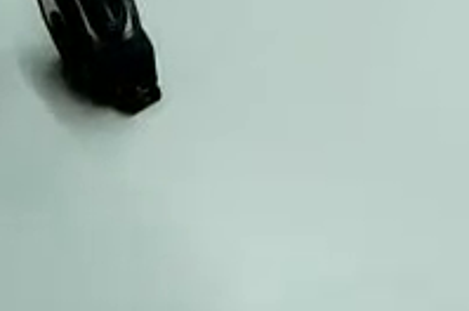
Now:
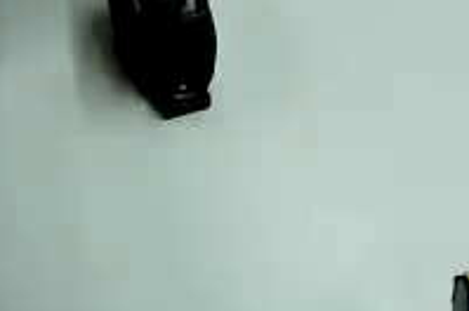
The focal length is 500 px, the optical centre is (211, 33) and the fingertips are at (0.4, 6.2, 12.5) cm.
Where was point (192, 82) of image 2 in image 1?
[145, 82]
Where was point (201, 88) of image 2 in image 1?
[152, 85]
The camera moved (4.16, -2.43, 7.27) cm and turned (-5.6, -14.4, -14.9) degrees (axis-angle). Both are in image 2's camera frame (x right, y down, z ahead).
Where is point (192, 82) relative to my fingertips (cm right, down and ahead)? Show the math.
In image 1: (145, 82)
Lens distortion: small
Corrected for the turn = (145, 82) rotated by (5.6, 14.4, 14.9) degrees = (266, 31)
Shift in x = 266 − 192 = 74 px
Pixels from centre = 266 − 211 = 55 px
Depth = (focal length × move right − pixels from centre × move ahead) / shift = (500 × 4.16 − 55 × 7.27) / 74 = (2080 − 399.85) / 74 = 1680.15 / 74 = 22.7 cm
Right of the camera = (x − centre x) × depth / focal length = (192 − 211) × 22.7 / 500 = -0.9 cm
Down from the camera = (y − centre y) × depth / focal length = (82 − 33) × 22.7 / 500 = 2.2 cm
From the fingertips = (right, down, depth) − fingertips = (-0.9, 2.2, 22.7) − (0.4, 6.2, 12.5) = (-1.3, -4.0, 10.2) cm
Would the fingertips close on that exact spot? no
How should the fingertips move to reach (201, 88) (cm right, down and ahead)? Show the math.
In image 1: (152, 85)
Lens distortion: small
Corrected for the turn = (152, 85) rotated by (5.6, 14.4, 14.9) degrees = (272, 36)
Shift in x = 272 − 201 = 71 px
Pixels from centre = 272 − 211 = 61 px
Depth = (focal length × move right − pixels from centre × move ahead) / shift = (500 × 4.16 − 61 × 7.27) / 71 = (2080 − 443.47) / 71 = 1636.53 / 71 = 23.0 cm
Right of the camera = (x − centre x) × depth / focal length = (201 − 211) × 23.0 / 500 = -0.5 cm
Down from the camera = (y − centre y) × depth / focal length = (88 − 33) × 23.0 / 500 = 2.5 cm
From the fingertips = (right, down, depth) − fingertips = (-0.5, 2.5, 23.0) − (0.4, 6.2, 12.5) = (-0.9, -3.7, 10.5) cm
Would the fingertips close on that exact spot? no
